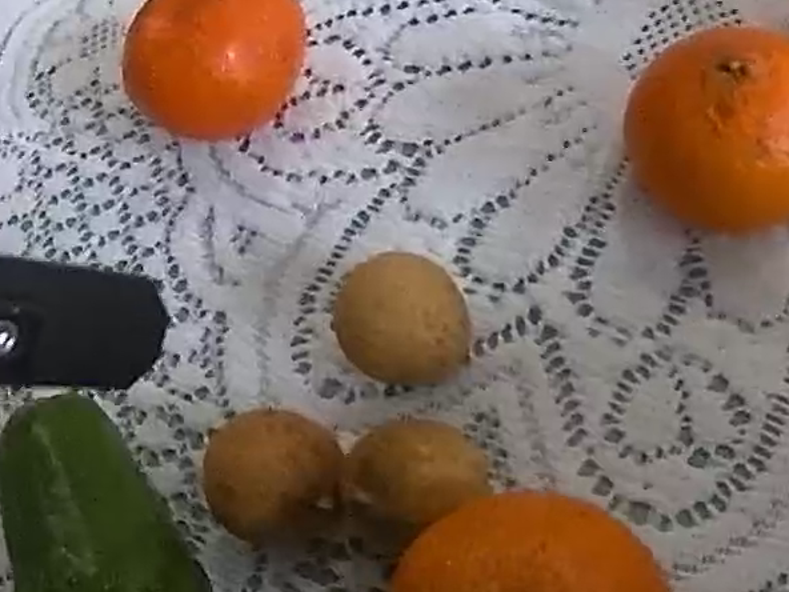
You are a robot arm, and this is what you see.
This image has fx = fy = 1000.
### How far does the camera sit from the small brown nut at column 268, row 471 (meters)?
About 0.180 meters.

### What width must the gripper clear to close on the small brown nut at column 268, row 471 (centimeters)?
Looks like 2.8 centimeters.

